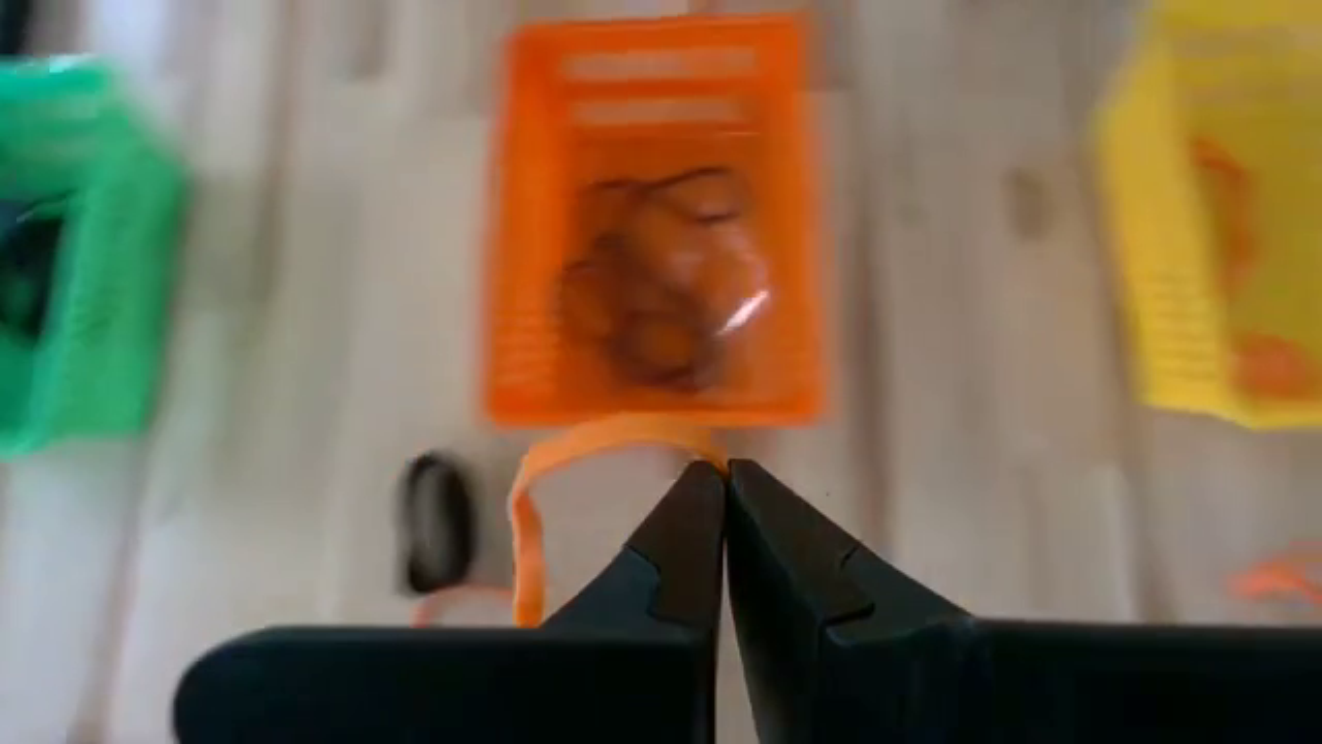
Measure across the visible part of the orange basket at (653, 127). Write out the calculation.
Actual size ≈ 11.1 cm
Opposite edges: (492, 220), (814, 220)
Size in the image = 814 - 492 = 322 px
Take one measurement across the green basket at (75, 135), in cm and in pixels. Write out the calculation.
Actual size ≈ 14.3 cm
Opposite edges: (92, 63), (92, 435)
Size in the image = 435 - 63 = 372 px
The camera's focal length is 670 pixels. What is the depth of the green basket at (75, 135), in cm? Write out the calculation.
Distance from the camera = focal length × actual size / size in the image = 670 × 14.3 / 372 = 25.8 cm
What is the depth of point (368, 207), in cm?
30.1
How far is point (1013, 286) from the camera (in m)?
0.275
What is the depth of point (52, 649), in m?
0.270
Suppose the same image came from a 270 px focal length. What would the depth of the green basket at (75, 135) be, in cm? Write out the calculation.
Distance from the camera = focal length × actual size / size in the image = 270 × 14.3 / 372 = 10.4 cm
